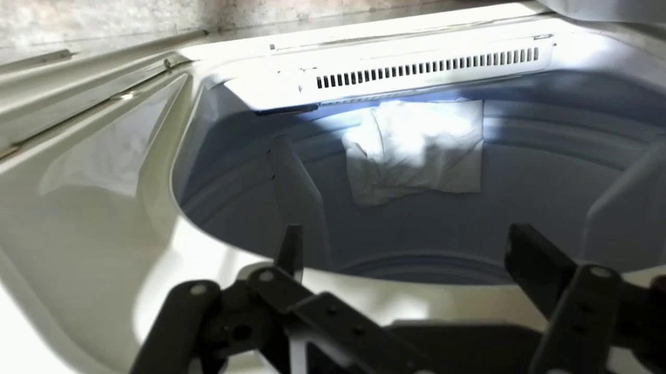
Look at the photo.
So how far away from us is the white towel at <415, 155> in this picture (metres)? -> Approximately 0.749 metres.
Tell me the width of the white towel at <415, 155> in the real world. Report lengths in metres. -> 0.266 metres, roughly.
